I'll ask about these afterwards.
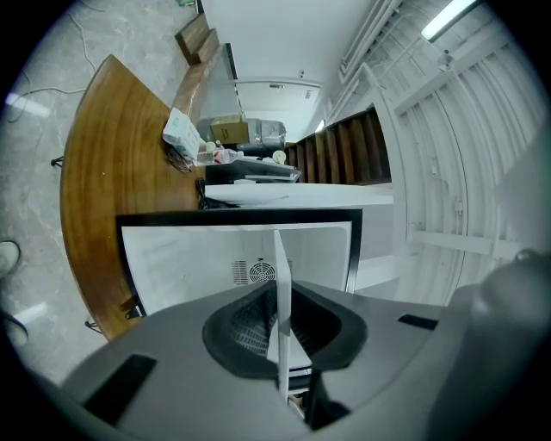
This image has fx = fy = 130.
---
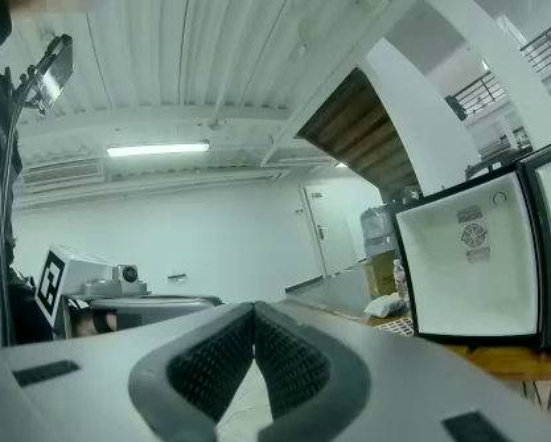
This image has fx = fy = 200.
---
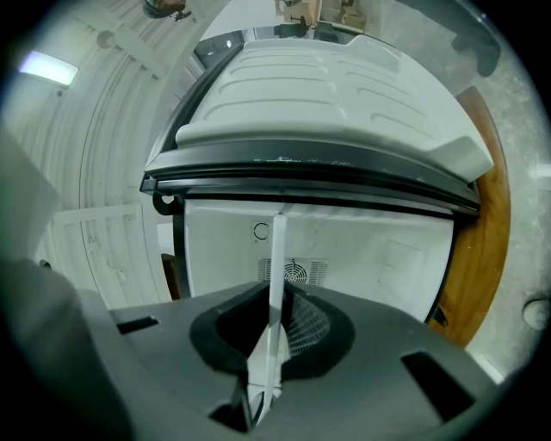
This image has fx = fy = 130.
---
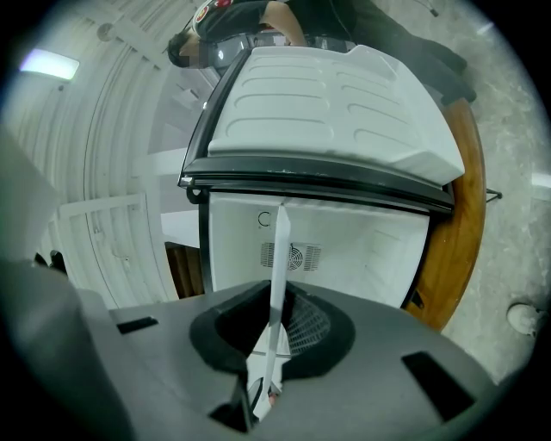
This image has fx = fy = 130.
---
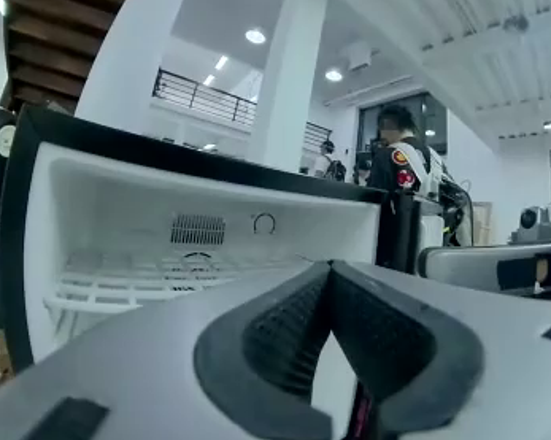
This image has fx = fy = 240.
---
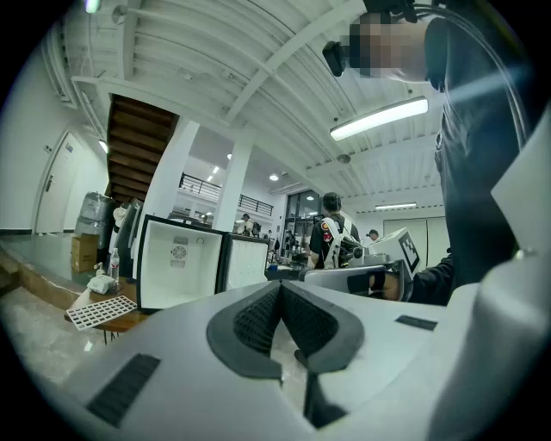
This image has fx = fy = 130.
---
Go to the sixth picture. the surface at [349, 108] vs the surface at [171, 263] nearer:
the surface at [171, 263]
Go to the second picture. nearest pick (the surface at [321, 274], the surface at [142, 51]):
the surface at [142, 51]
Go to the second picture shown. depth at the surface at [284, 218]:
4.13 metres
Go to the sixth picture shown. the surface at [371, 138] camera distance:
1.62 metres
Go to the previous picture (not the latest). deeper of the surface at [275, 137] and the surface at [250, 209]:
the surface at [275, 137]
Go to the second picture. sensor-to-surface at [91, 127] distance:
1.47 metres
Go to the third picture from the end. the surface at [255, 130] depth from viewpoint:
0.15 metres
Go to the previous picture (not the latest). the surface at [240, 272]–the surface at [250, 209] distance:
0.12 metres
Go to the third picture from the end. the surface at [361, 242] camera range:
0.39 metres
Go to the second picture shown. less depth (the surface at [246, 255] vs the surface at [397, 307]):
the surface at [397, 307]
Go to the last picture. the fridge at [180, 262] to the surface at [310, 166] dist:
2.84 metres
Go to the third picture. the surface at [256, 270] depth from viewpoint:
0.37 metres
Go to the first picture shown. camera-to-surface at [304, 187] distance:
1.30 metres
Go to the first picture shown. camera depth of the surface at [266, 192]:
1.30 metres
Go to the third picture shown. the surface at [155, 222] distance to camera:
1.33 metres
